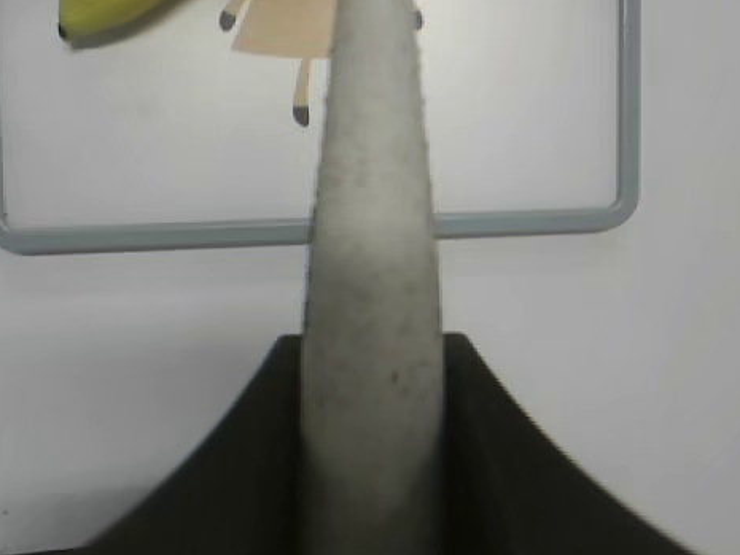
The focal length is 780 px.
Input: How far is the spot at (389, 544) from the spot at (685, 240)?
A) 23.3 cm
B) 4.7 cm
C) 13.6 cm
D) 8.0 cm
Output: A
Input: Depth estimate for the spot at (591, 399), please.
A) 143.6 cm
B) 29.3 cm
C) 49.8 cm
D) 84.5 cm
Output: B
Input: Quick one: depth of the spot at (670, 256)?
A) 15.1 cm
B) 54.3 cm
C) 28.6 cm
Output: C
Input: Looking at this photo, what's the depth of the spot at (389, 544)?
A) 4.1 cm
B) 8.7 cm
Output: B
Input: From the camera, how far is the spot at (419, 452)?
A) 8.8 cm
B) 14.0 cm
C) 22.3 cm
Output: A
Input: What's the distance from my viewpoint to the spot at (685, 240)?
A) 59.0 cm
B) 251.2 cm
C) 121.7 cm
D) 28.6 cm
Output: D
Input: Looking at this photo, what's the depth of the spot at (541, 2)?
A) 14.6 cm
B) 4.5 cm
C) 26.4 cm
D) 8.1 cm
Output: C
